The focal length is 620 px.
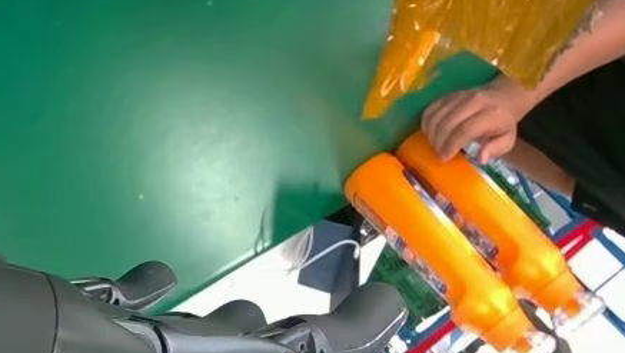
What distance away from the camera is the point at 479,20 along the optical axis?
450mm

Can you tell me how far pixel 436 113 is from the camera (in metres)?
0.621

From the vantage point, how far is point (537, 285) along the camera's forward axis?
58.0 centimetres

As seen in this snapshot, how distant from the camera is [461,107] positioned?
61.1 cm

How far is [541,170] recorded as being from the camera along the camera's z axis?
37.47 inches

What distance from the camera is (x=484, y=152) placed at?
1.985ft

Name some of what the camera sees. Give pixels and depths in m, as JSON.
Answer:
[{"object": "upright bottles", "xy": [458, 229], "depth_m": 0.603}]

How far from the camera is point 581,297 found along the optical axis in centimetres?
58.5

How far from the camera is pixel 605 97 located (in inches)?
32.30
